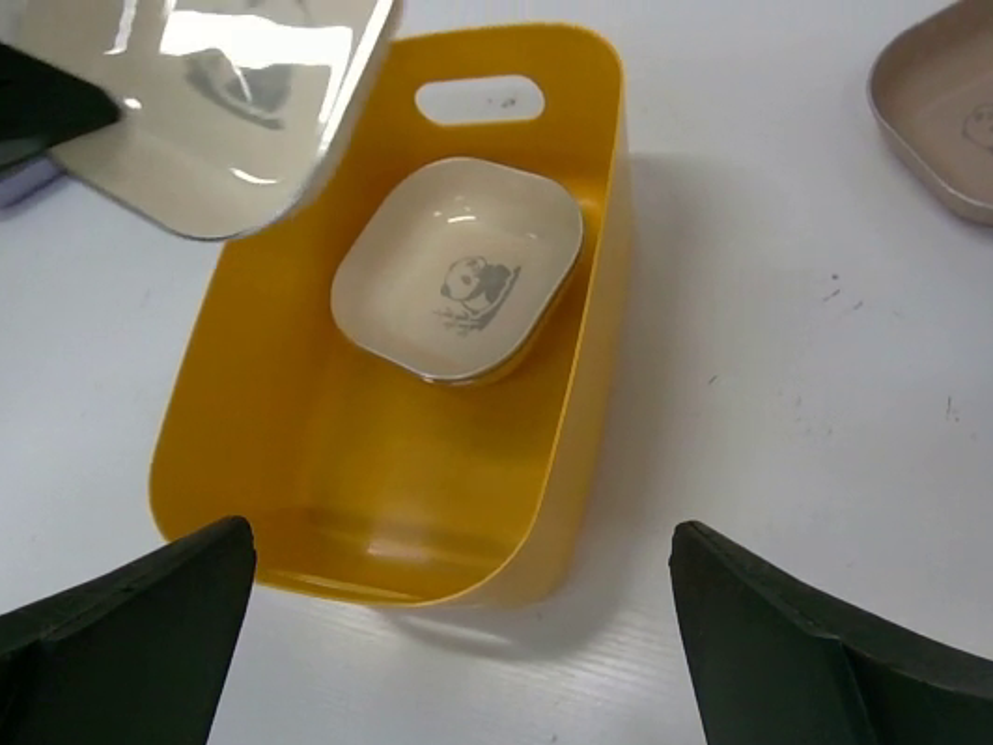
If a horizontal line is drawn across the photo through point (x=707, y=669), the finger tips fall above it.
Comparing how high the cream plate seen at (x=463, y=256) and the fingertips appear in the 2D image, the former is higher.
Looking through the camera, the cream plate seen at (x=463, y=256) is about 46.9cm away.
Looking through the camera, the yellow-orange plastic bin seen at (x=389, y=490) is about 44.6cm away.
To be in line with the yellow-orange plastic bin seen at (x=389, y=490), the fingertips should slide 5.5cm to the left.
